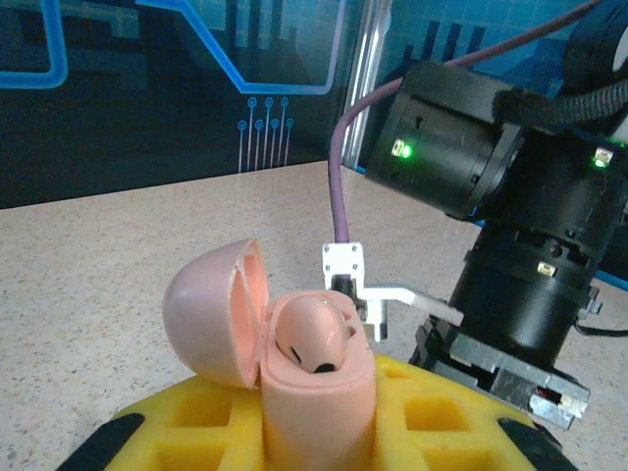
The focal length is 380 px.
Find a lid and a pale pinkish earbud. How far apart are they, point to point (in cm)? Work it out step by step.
Lid: pixel (217, 298), depth ≈ 6.0 cm
Pale pinkish earbud: pixel (312, 339), depth ≈ 6.3 cm
Gap in the image plane ≈ 1.6 cm
Depth gap = 6.3 − 6.0 = 0.3 cm
Distance = √(gap in the image plane² + depth gap²) = √(1.6² + 0.3²) = 1.6 cm
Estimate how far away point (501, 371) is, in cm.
15.3
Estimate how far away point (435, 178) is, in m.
0.186
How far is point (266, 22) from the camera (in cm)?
61.2
